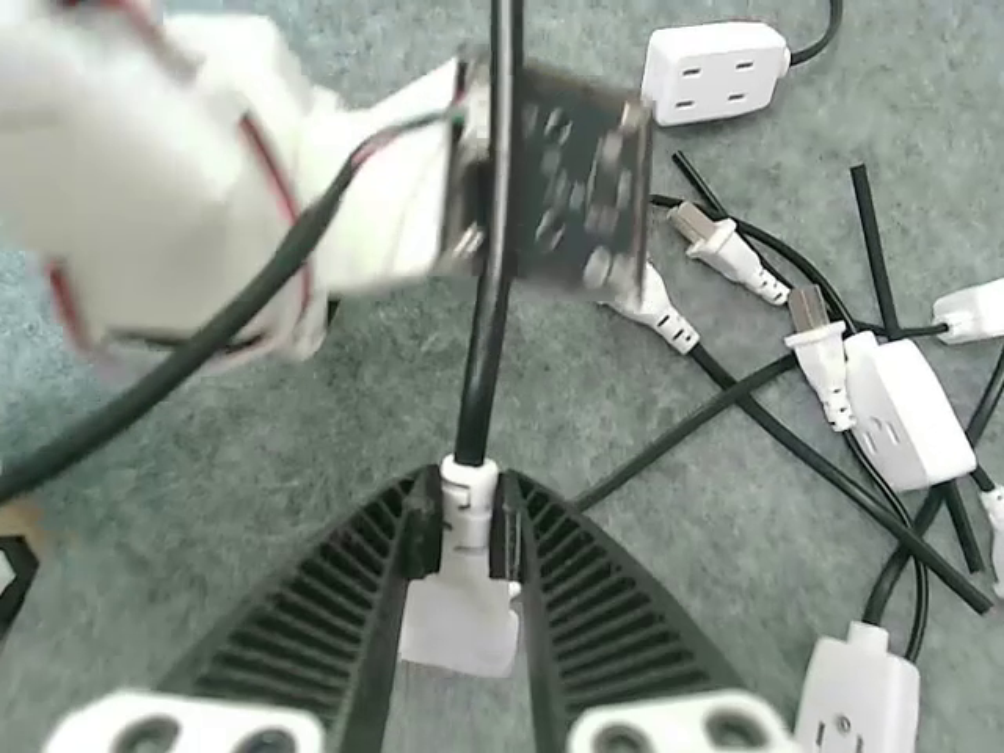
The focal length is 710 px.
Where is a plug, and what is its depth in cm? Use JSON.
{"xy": [712, 71], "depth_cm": 24.5}
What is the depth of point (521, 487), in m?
0.128
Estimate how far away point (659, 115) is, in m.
0.256
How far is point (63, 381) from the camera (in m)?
0.215
